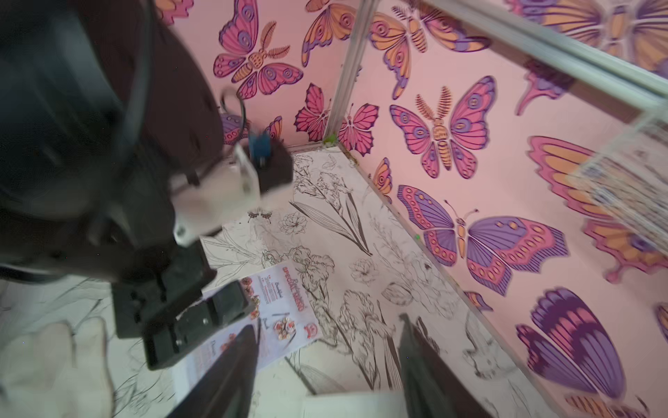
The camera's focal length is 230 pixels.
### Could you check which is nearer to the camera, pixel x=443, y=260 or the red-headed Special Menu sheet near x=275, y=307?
The red-headed Special Menu sheet near x=275, y=307.

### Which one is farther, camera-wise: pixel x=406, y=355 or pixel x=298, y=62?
Pixel x=298, y=62.

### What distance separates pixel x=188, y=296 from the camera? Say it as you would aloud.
One hundred fifty millimetres.

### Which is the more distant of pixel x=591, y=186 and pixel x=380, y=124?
Pixel x=380, y=124.

